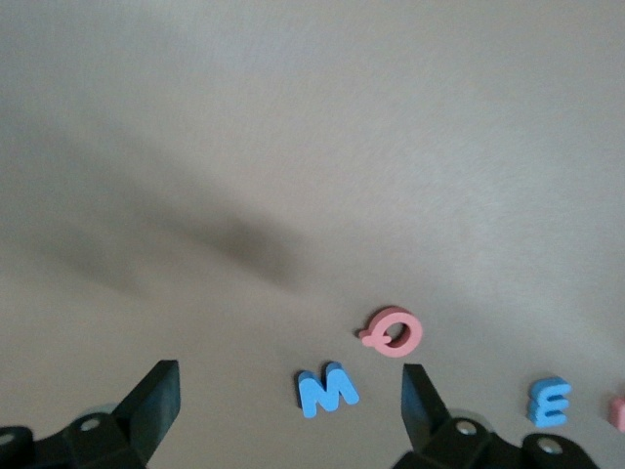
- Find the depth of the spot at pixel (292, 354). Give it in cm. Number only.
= 24.3
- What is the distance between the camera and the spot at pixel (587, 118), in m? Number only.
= 0.216
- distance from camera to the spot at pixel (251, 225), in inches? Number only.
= 8.4
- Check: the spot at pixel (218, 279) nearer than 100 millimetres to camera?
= no
